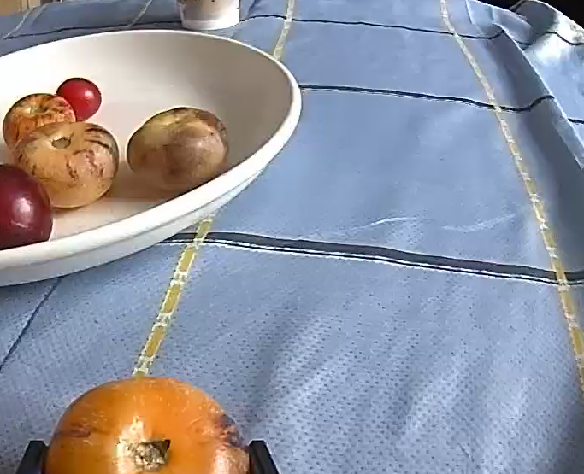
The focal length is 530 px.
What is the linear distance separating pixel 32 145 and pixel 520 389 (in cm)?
21.3

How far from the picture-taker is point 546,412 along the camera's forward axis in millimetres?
159

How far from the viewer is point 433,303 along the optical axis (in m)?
0.195

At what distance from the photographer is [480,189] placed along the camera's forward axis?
25.8 cm

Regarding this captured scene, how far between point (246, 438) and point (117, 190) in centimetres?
13.2

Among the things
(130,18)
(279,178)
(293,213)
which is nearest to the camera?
(293,213)

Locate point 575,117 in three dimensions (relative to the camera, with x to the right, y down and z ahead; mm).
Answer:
(207, -90, 332)

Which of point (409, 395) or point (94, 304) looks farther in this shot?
point (94, 304)

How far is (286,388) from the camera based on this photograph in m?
0.161

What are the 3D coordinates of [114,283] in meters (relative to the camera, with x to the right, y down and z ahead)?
(-0.068, 0.018, 0.194)

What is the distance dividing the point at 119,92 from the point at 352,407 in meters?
0.258

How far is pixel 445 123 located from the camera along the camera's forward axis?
0.312 m

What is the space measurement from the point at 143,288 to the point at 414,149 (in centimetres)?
16.8

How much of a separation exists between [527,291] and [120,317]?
16.2 centimetres

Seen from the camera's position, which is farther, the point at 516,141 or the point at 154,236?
the point at 516,141

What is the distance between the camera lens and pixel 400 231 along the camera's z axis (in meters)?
0.227

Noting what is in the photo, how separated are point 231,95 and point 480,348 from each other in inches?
7.71

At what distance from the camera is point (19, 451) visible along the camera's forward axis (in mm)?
136

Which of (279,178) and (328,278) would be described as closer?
(328,278)

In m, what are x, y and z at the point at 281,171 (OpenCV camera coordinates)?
(-0.004, -0.032, 0.260)

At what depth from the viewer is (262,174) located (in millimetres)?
256

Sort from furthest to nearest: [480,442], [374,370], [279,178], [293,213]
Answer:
[279,178]
[293,213]
[374,370]
[480,442]

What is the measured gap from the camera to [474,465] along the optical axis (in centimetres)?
14.4
